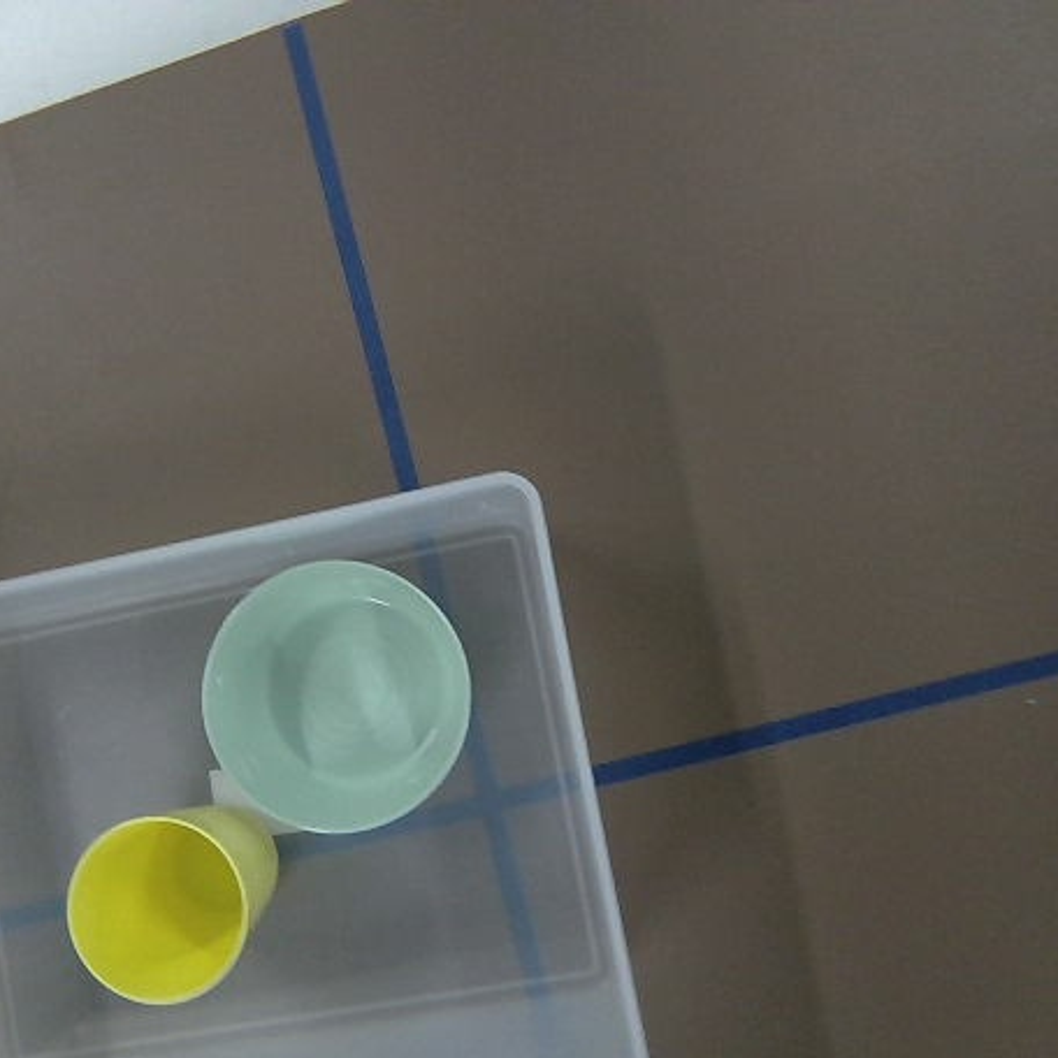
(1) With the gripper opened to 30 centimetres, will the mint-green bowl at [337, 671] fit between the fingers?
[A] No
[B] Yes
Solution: [B]
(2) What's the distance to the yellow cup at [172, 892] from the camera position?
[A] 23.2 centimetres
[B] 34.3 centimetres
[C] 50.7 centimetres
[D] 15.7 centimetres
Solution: [C]
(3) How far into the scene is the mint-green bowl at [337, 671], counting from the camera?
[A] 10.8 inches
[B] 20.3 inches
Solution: [B]
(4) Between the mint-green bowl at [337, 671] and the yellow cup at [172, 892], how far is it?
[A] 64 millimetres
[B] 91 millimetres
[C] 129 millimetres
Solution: [C]
